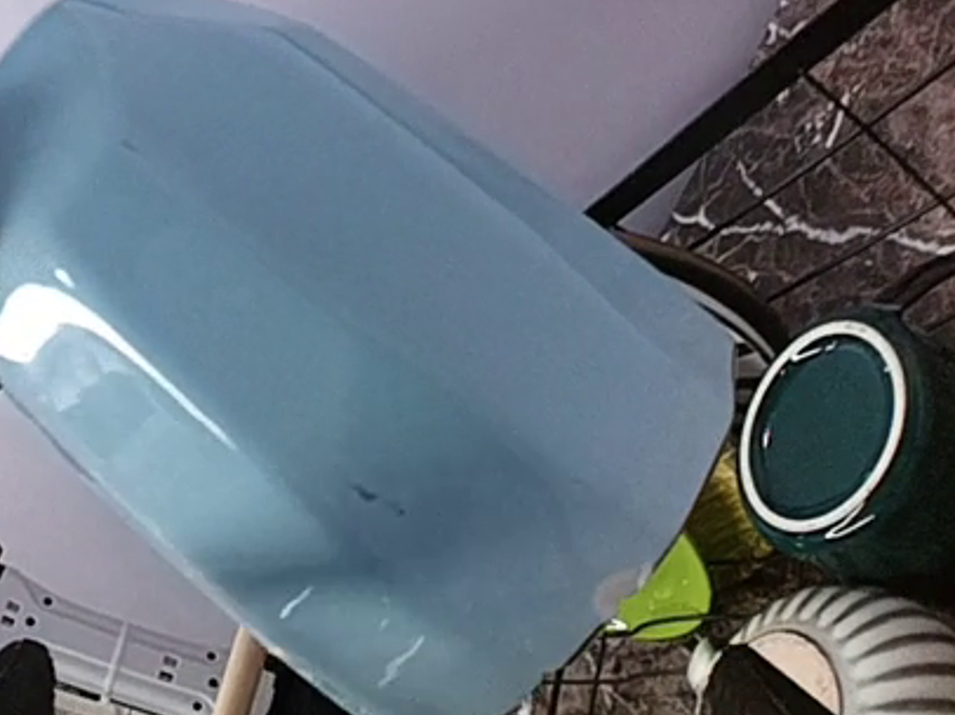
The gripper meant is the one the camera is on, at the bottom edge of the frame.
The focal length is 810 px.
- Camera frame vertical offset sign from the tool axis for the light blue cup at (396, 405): up
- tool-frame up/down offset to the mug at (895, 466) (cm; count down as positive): +3.8
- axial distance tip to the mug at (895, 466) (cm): 8.8
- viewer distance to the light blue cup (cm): 8.5
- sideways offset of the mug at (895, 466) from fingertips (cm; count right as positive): +14.3
